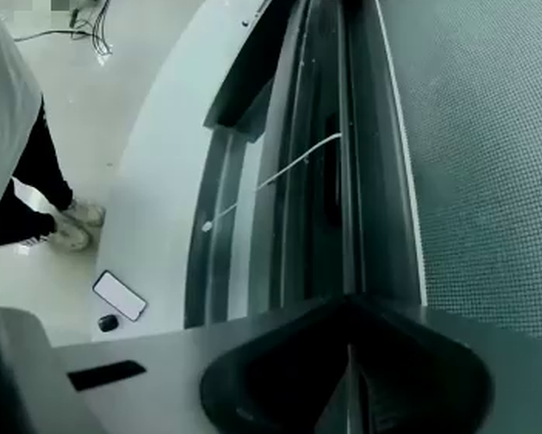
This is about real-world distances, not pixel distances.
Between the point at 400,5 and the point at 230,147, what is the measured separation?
75.8 centimetres

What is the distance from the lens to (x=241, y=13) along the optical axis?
95.9cm

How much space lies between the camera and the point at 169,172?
82.9 centimetres

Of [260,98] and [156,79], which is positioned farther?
[156,79]

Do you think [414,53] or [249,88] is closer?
[414,53]

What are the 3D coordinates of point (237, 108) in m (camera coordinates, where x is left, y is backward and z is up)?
(0.131, -0.772, 0.362)

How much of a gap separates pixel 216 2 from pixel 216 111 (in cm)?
70.5

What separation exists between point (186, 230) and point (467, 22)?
882 millimetres

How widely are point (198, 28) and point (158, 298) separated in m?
1.094

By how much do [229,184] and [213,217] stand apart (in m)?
0.126

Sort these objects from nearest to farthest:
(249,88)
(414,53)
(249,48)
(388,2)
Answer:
(414,53) → (388,2) → (249,48) → (249,88)

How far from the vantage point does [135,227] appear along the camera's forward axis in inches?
30.43

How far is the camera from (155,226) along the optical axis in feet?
2.612

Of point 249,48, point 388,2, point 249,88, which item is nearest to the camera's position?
point 388,2

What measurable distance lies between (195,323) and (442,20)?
0.937m

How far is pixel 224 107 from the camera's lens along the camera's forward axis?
30.35 inches

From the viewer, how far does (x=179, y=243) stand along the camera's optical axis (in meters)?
0.819

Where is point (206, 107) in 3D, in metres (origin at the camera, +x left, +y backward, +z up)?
(0.274, -0.891, 0.418)

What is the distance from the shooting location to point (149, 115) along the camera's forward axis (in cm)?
81.3

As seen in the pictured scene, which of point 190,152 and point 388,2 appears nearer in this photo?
point 388,2

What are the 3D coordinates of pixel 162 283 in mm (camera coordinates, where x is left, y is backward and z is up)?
(356, -782, -216)

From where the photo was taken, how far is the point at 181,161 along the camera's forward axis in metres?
0.848

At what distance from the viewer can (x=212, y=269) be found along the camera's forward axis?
0.813 metres
